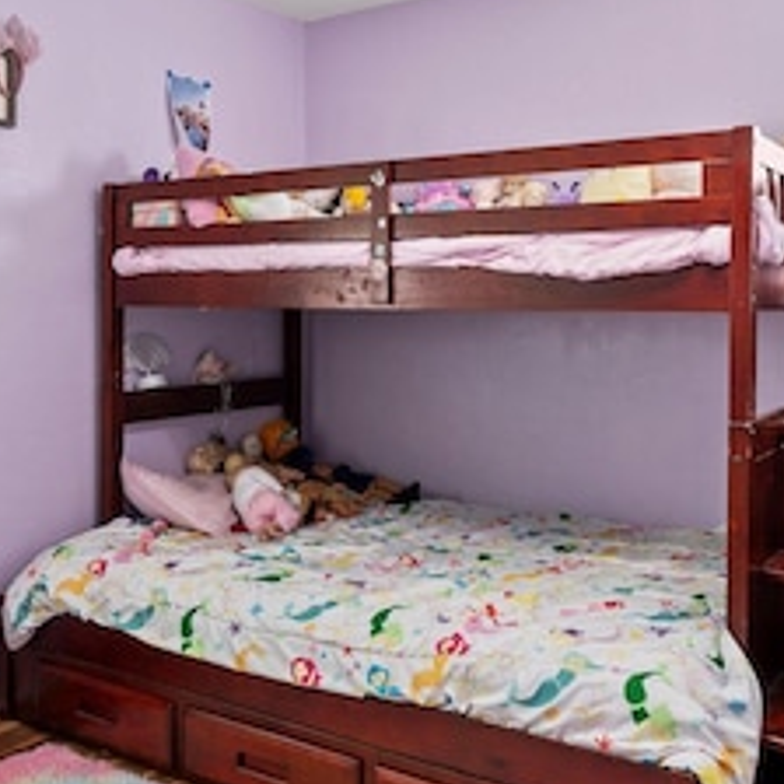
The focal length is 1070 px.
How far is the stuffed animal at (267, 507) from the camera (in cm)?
340.8
